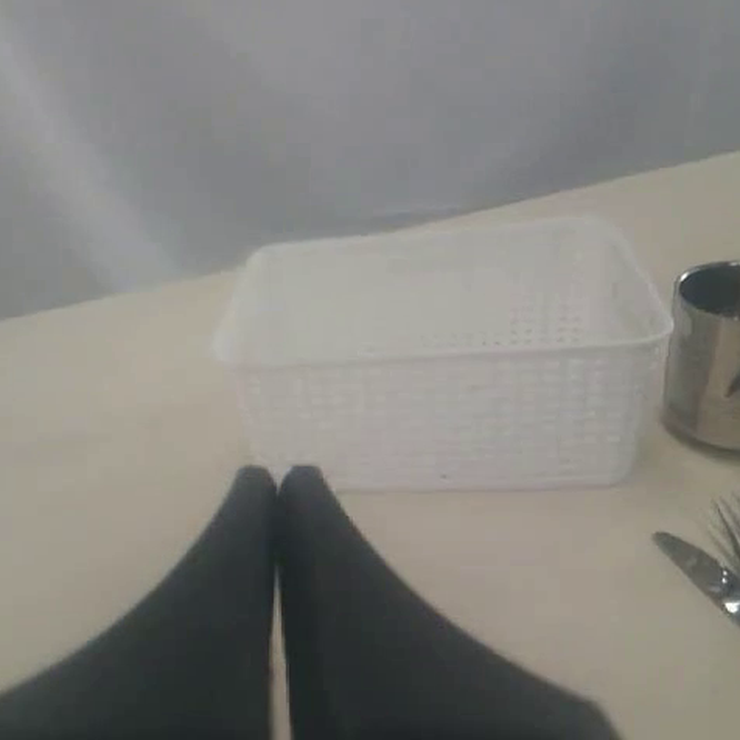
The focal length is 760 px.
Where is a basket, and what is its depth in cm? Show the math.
Location: (478, 358)
Edges: (228, 366), (661, 348)
Apparent span = √((661 - 228)² + (366 - 348)²) = 433 px
True span ≈ 19.3 cm
Depth = focal length × true span / apparent span = 760 × 19.3 / 433 = 33.9 cm
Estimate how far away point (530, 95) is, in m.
0.838
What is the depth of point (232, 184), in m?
0.805
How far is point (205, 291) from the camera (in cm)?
65.6
